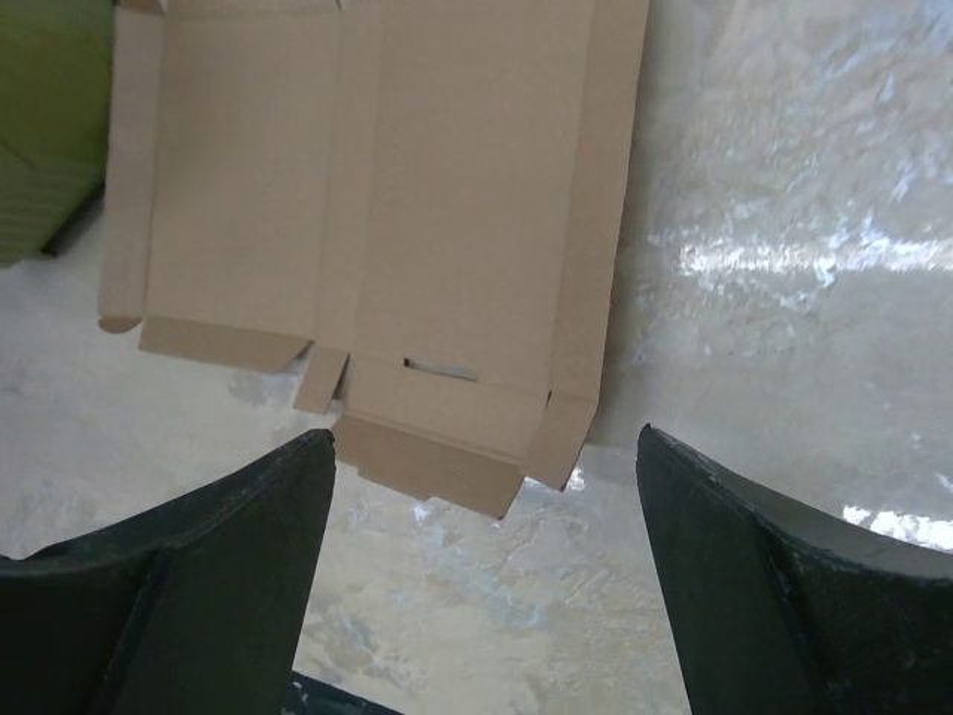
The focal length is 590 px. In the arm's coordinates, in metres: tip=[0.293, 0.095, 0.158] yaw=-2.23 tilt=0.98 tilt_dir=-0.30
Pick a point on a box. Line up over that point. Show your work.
Box: at (378, 185)
Where the gripper would land: (624, 409)
Gap right in the picture: about -0.135 m
Gap up in the picture: about 0.122 m
Picture right, in the arm's axes = (cos(yaw), sin(yaw)) = (cos(-2.23), sin(-2.23)) = (-0.612, -0.790)
Picture up, in the arm's axes = (-sin(yaw), cos(yaw)) = (0.790, -0.612)
Move = gap right * picture right + gap up * picture up = -0.135 * (-0.612, -0.790) + 0.122 * (0.790, -0.612) = (0.179, 0.032) m
Target = tip + move = (0.293, 0.095) + (0.179, 0.032) = (0.472, 0.127) m
Length of the move = sqrt(0.179^2 + 0.032^2) = 0.182 m
Lined up before the move (within 0.02 m)? 0.182 >= 0.02, so no
